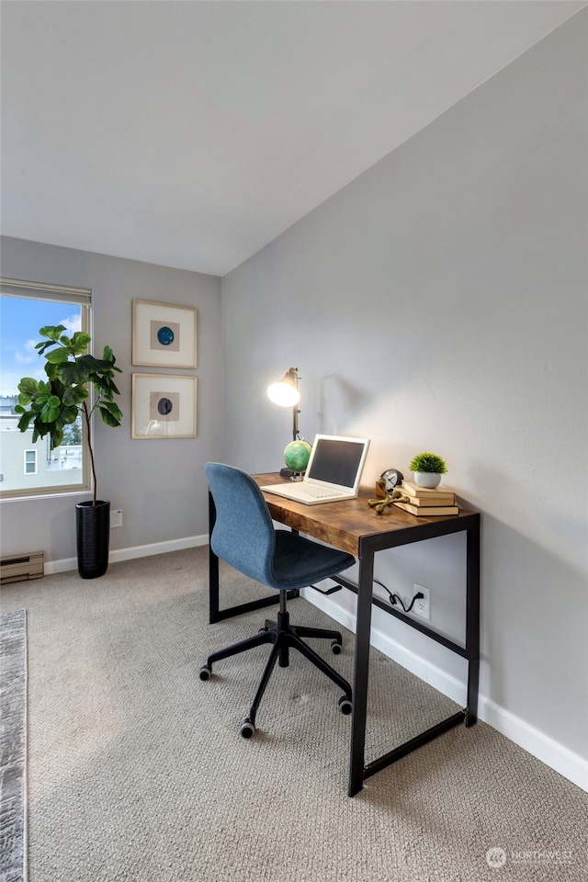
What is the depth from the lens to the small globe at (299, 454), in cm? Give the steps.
Edges: (299, 439), (299, 472)
True size parallel to the image plane ≈ 18.4 cm
Size in pixels = 472 - 439 = 33 px
Focal length ≈ 410 px
Distance = focal length * true size / size in pixels = 410 * 18.4 / 33 = 228.6 cm
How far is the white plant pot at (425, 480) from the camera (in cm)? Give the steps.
Edges: (413, 475), (442, 477)
True size parallel to the image plane ≈ 11.2 cm
Size in pixels = sqrt((442 - 413)^2 + (477 - 475)^2) = 29 px
Distance = focal length * true size / size in pixels = 410 * 11.2 / 29 = 158.3 cm
